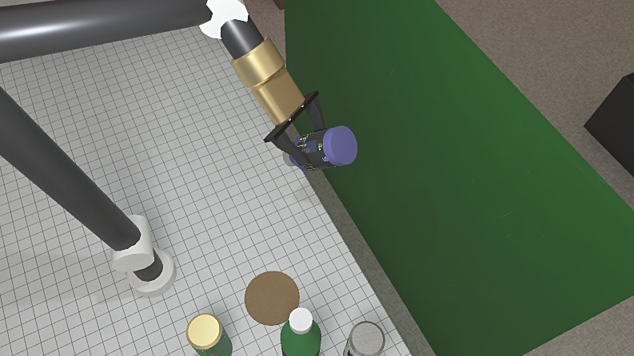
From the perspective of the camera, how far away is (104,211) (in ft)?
2.135

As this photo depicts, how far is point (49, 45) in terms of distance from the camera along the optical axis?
460mm

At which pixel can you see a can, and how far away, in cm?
[363, 346], 71.5 cm

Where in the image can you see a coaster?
(271, 298)

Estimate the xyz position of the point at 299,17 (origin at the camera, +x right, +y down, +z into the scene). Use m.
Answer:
(-0.051, -0.463, 1.429)

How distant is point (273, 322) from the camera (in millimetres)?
859

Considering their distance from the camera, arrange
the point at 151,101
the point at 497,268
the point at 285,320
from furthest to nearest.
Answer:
the point at 151,101, the point at 497,268, the point at 285,320

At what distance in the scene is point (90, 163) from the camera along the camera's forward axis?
101.9 centimetres

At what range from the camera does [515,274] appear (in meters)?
0.939

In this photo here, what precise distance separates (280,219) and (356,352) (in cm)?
32.9

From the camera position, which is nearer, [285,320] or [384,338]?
[384,338]

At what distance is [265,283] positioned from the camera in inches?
35.17

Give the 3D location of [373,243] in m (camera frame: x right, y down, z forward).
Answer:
(0.186, 0.217, 1.629)

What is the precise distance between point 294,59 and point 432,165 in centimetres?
73.8

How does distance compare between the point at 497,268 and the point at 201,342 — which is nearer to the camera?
the point at 201,342

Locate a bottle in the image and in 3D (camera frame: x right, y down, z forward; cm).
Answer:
[301,342], at (-2.2, 22.4, 67.5)

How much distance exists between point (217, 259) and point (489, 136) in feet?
1.749

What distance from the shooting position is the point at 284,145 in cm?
66.9

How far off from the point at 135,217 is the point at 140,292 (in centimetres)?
16.7

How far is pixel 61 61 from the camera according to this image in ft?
3.809
